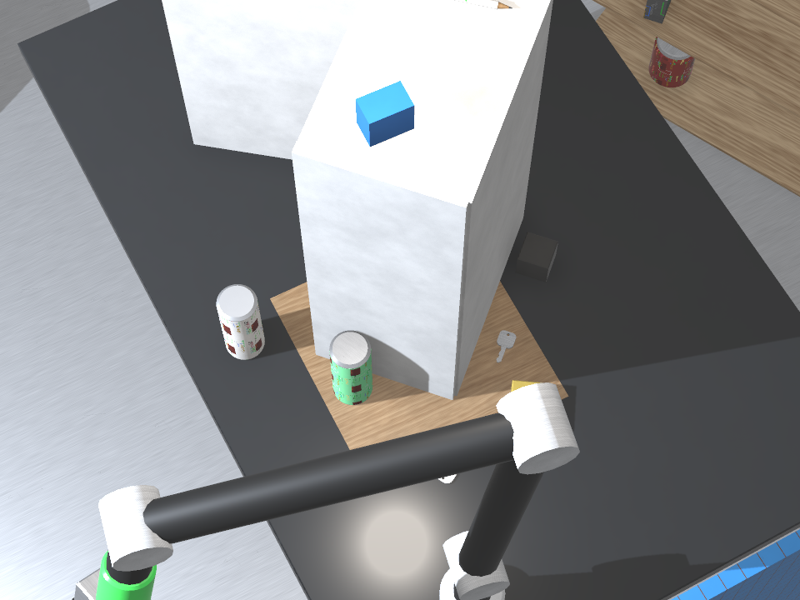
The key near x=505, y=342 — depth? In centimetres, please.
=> 229 cm
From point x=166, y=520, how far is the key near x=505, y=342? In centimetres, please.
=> 73 cm
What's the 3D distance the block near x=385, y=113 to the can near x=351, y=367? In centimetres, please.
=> 47 cm
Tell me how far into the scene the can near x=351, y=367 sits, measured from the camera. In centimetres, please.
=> 213 cm
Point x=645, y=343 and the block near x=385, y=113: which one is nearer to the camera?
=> the block near x=385, y=113
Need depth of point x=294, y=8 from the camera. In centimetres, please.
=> 206 cm
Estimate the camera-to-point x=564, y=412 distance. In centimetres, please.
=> 161 cm
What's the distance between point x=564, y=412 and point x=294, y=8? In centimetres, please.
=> 71 cm
